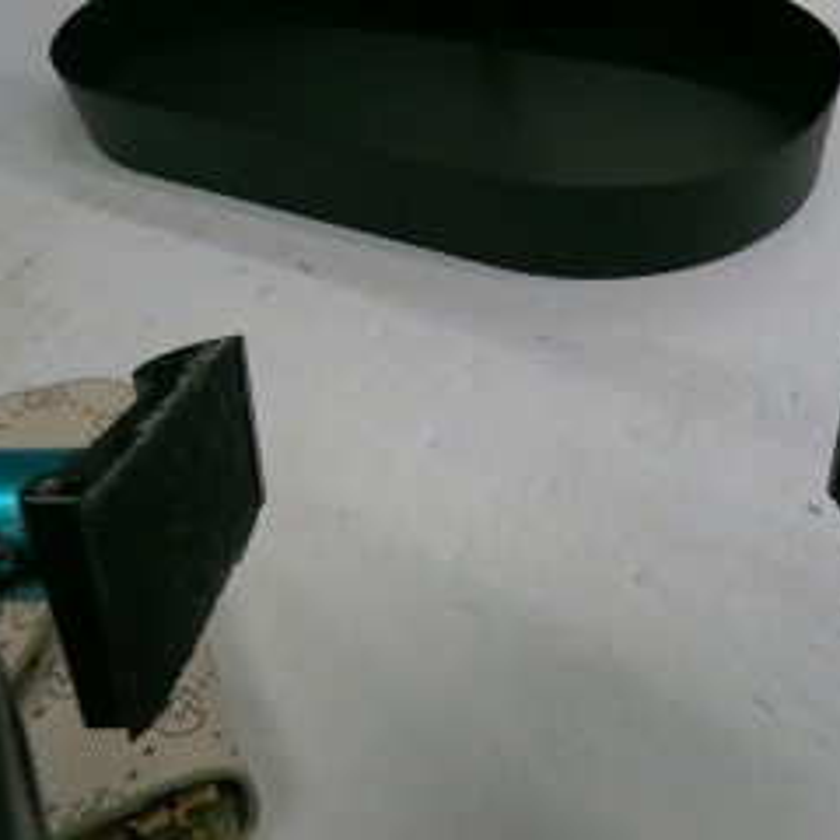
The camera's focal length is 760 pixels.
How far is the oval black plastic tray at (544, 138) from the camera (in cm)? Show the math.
Actual size ≈ 24.5 cm
Edges: (92, 138), (824, 138)
Size in the image = 824 - 92 = 732 px
Depth = focal length * actual size / size in the image = 760 * 24.5 / 732 = 25.4 cm
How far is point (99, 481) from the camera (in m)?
0.07
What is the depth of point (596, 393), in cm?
18.7
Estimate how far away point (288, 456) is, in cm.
18.1
